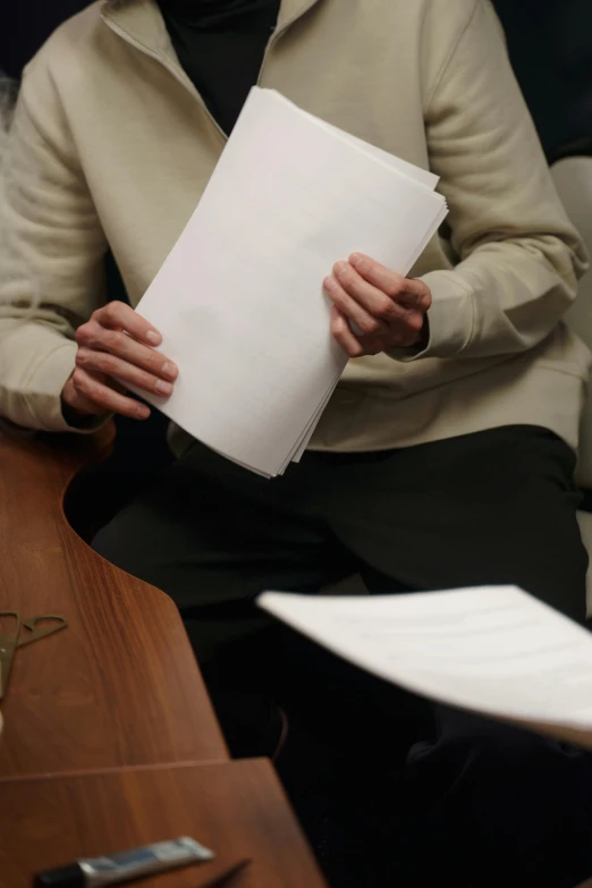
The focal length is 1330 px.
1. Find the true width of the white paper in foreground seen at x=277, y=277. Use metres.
0.188 metres
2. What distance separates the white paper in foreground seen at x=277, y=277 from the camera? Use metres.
1.107 metres
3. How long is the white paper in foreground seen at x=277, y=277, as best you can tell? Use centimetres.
28.5 centimetres
